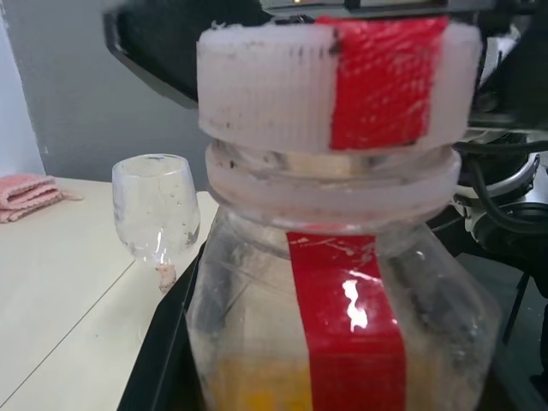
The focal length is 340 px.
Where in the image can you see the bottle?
(342, 283)

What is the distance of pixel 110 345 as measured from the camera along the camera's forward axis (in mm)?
316

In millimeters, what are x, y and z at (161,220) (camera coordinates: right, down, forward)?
(-91, 11, 265)

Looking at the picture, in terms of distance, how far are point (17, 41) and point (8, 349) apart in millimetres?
663

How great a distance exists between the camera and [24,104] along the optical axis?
0.727 m

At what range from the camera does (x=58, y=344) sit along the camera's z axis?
314 millimetres

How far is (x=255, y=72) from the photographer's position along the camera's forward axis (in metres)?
0.061

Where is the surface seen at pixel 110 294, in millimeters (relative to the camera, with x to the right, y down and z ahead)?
(-192, 101, 383)

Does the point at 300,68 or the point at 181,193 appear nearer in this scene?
the point at 300,68

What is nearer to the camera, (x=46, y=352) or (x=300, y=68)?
(x=300, y=68)

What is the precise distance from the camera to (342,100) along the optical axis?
58 millimetres

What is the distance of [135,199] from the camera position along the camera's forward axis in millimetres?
252

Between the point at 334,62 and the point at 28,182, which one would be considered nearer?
the point at 334,62

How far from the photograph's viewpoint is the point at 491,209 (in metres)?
0.218

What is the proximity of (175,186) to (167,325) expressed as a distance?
214mm

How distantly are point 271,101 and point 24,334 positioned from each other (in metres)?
0.390

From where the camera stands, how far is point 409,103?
58 mm
